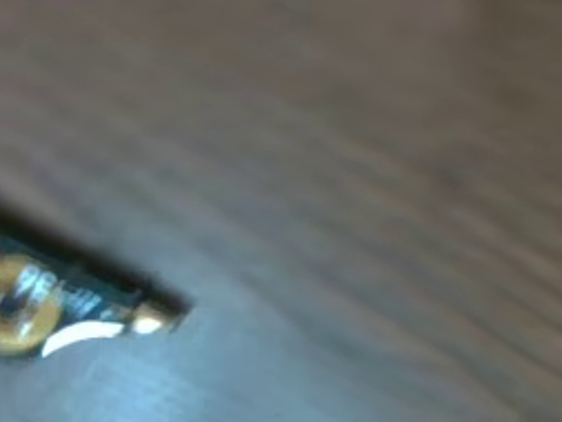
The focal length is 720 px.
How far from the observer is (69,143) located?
255 mm

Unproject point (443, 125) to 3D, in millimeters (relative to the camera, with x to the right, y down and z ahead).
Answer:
(55, -29, 241)

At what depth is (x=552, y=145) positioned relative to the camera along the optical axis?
0.238m

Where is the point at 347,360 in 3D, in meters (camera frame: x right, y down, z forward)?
(0.024, 0.053, 0.254)

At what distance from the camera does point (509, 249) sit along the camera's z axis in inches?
9.59

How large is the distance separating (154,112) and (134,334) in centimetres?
7.5

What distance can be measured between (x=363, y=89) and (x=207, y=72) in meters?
0.050

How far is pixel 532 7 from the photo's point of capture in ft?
0.766

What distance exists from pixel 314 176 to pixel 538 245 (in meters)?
0.082

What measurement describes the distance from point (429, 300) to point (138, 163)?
10.7cm

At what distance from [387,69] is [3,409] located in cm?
17.3

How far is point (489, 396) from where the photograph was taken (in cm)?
25.1

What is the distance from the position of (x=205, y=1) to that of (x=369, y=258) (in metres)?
0.099

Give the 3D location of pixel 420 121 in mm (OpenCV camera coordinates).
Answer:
(47, -30, 242)

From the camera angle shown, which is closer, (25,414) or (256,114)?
(256,114)

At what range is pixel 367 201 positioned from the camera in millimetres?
247

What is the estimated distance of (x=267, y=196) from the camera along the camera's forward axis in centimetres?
25.0

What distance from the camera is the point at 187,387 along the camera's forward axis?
0.261 meters

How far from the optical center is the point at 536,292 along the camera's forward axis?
0.244 meters

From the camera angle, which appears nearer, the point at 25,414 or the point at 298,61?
the point at 298,61
